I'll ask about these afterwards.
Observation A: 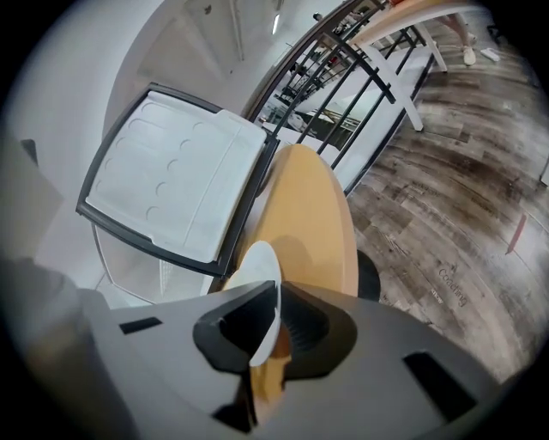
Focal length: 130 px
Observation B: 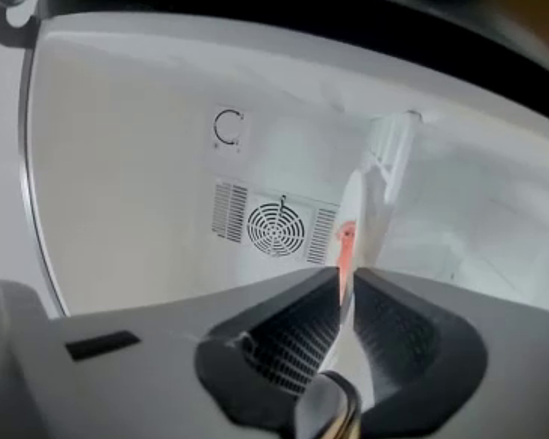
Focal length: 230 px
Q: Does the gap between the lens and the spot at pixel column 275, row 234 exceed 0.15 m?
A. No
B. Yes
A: B
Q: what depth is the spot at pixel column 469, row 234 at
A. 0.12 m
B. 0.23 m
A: B
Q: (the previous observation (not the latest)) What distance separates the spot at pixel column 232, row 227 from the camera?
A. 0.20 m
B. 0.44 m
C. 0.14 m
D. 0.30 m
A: D
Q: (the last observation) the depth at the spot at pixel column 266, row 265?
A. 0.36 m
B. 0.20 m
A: A
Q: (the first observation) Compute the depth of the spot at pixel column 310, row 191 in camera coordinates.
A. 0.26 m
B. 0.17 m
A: B
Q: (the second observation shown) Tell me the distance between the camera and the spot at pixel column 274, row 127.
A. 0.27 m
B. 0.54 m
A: A
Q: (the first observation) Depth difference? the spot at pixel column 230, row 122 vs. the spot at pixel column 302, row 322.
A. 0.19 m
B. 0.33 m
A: A
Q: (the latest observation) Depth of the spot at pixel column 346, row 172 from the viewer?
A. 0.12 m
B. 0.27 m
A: B
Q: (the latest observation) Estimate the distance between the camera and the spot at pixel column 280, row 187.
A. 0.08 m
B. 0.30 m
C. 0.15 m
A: B
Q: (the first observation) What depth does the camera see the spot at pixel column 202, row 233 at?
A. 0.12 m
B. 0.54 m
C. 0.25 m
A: C
